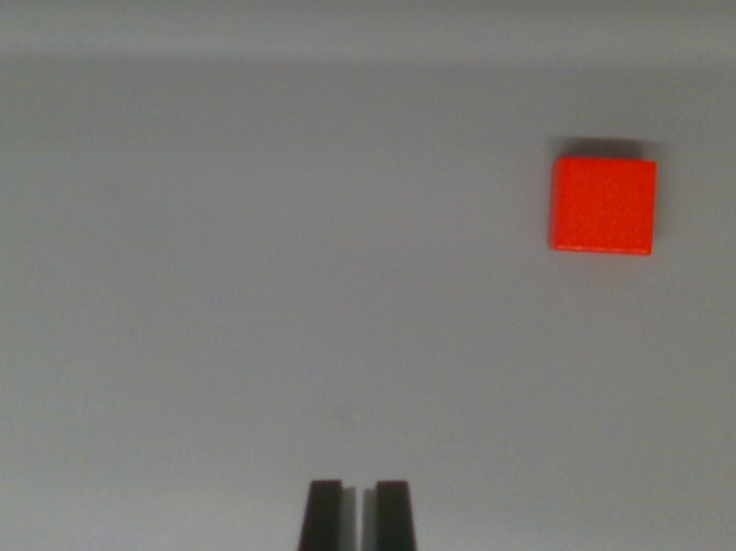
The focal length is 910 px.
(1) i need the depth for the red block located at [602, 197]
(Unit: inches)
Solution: 16.7
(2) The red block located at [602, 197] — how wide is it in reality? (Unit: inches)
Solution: 1.8
